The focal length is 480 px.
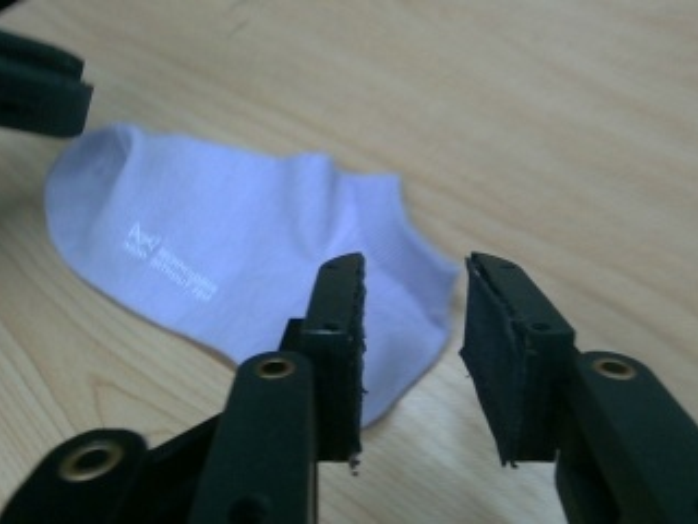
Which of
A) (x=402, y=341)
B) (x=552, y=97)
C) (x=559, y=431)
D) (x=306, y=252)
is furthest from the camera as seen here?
(x=552, y=97)

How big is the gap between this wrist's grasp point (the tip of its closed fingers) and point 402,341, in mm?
39

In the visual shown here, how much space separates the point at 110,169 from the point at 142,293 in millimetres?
69

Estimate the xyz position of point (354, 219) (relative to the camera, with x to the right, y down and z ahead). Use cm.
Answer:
(0.2, -1.5, 17.3)

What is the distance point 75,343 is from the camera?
0.577ft

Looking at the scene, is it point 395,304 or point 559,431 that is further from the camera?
point 395,304

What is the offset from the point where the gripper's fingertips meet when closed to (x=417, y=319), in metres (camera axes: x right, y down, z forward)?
(0.006, 0.012, 0.037)

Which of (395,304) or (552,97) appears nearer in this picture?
(395,304)

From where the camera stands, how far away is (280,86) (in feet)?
0.76

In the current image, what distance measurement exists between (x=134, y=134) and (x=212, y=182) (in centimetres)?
4.2

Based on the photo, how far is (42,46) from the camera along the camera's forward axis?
0.19 m

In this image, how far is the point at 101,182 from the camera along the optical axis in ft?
0.69

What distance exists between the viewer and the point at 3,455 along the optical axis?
158 mm

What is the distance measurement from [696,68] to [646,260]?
0.10 meters

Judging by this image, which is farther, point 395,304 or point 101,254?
point 101,254

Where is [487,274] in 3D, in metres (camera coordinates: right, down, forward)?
(0.027, 0.002, 0.093)

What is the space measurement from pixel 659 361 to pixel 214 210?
0.538ft

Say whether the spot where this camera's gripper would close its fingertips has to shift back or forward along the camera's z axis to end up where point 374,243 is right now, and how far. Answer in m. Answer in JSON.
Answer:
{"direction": "forward", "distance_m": 0.055}

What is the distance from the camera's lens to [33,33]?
305 millimetres

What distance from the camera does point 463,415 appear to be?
137 millimetres

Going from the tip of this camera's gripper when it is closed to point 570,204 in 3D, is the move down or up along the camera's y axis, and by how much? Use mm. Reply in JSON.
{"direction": "up", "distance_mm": 27}

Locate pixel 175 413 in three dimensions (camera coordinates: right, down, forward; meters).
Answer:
(-0.055, 0.048, 0.154)

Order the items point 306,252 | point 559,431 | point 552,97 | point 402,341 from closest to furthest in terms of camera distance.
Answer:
point 559,431, point 402,341, point 306,252, point 552,97

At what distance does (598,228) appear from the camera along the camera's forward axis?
0.16 m

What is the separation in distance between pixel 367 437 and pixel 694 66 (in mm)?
202

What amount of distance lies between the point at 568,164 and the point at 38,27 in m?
0.33

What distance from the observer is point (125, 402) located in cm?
16.0
